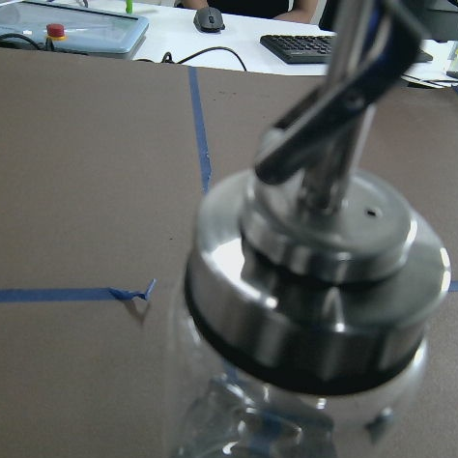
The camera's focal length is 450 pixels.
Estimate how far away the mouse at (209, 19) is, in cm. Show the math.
Actual span: about 6.7 cm
Edge pixels: (194, 19), (222, 19)
Span in the image = 222 - 194 = 28 px
Distance from the camera = focal length * actual span / span in the image = 450 * 6.7 / 28 = 107.7 cm
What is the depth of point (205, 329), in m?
0.10
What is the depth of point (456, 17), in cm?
76.9
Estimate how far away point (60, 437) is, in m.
0.21
